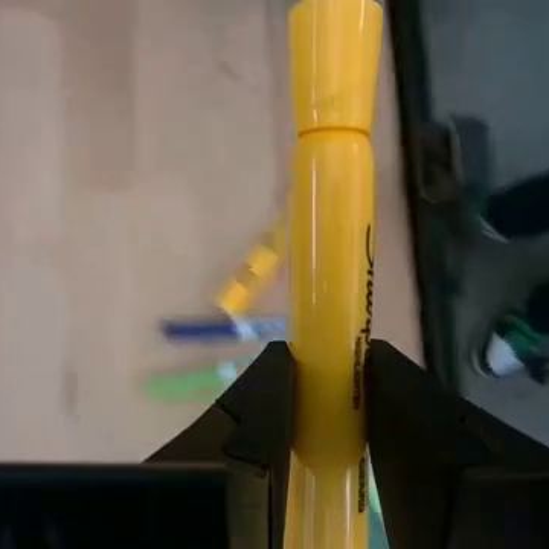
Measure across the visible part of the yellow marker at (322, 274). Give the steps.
Actual size ~ 1.5 cm
Edge pixels: (292, 274), (372, 274)
Size in the image = 372 - 292 = 80 px
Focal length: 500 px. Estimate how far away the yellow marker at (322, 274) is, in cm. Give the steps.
Distance from the camera = focal length * actual size / size in the image = 500 * 1.5 / 80 = 9.4 cm
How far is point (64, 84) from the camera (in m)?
0.33
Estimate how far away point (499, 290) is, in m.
1.21
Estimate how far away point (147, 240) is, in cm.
32.1
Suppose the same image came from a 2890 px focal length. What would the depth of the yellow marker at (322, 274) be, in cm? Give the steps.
Distance from the camera = focal length * actual size / size in the image = 2890 * 1.5 / 80 = 54.2 cm
